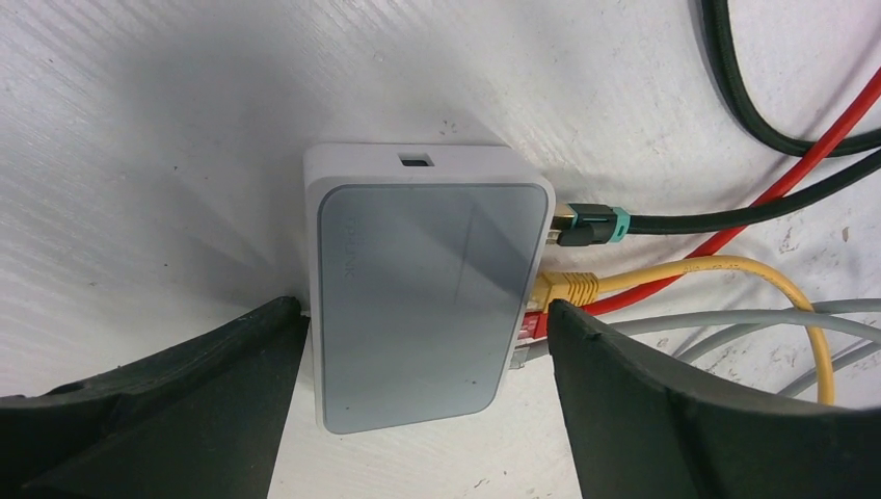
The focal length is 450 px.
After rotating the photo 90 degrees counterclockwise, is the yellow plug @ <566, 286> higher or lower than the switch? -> higher
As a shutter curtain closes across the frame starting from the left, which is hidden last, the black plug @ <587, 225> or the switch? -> the black plug
